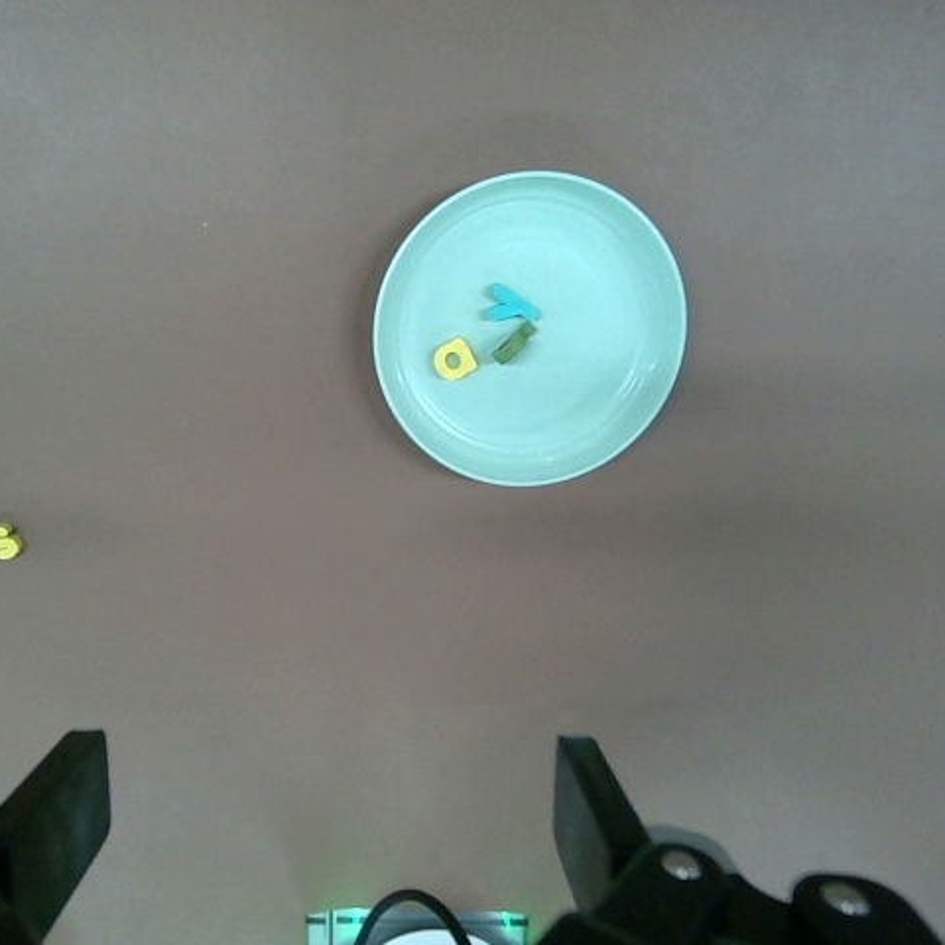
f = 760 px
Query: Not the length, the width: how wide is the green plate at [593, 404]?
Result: Just about 198mm.
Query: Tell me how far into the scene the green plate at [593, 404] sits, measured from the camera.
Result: Looks like 516mm.
